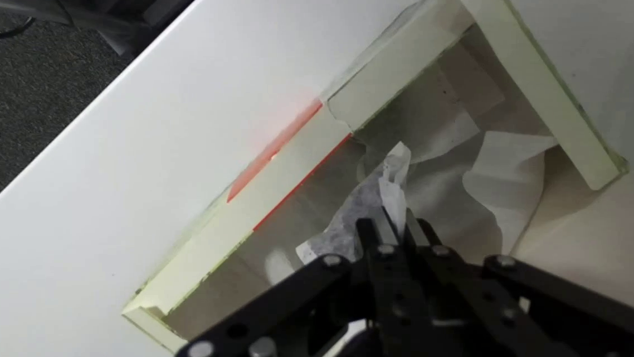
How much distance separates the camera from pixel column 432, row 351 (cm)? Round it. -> 8
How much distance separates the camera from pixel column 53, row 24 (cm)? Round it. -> 121
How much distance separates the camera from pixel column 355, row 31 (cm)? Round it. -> 30
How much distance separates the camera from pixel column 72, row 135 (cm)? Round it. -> 32
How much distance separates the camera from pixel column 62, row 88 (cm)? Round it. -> 126
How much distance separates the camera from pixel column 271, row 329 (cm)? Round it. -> 9
